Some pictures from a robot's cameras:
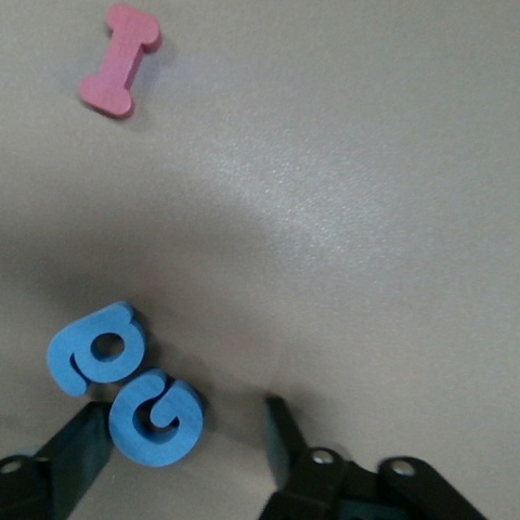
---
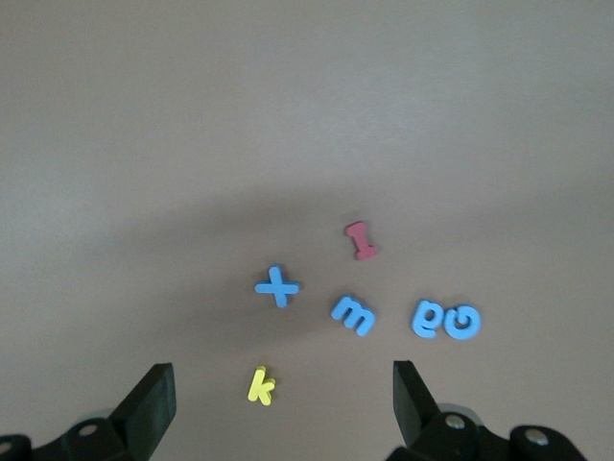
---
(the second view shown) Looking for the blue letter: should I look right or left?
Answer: right
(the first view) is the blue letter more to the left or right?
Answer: left
